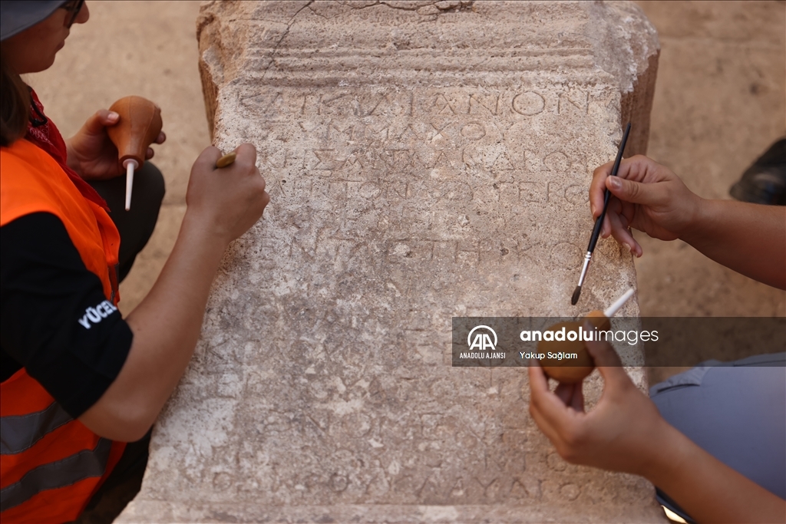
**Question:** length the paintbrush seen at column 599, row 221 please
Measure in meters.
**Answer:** Probably 0.185 meters.

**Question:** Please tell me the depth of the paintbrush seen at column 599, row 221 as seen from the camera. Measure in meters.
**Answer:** Somewhere near 1.085 meters.

